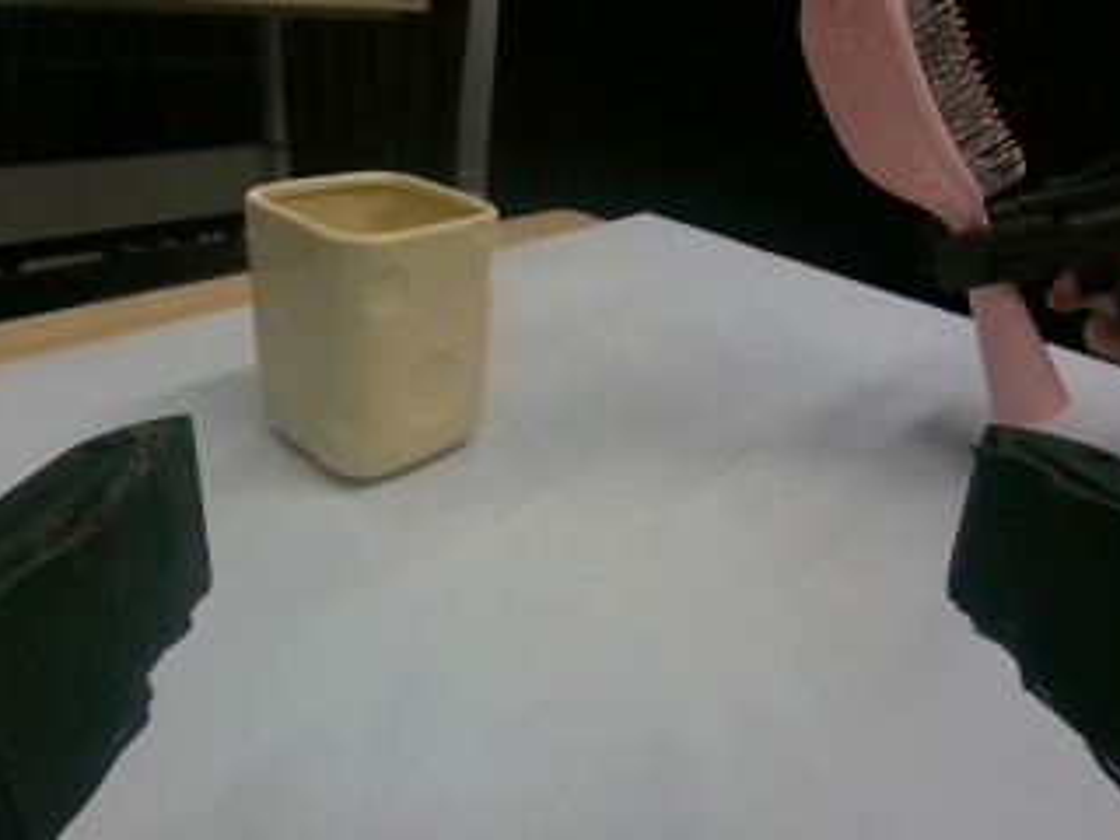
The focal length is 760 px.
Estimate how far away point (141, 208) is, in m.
1.656
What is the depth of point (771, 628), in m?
0.276
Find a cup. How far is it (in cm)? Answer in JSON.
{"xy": [369, 316], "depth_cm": 27.9}
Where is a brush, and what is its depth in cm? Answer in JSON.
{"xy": [915, 106], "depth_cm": 27.9}
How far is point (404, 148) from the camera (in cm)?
247.7
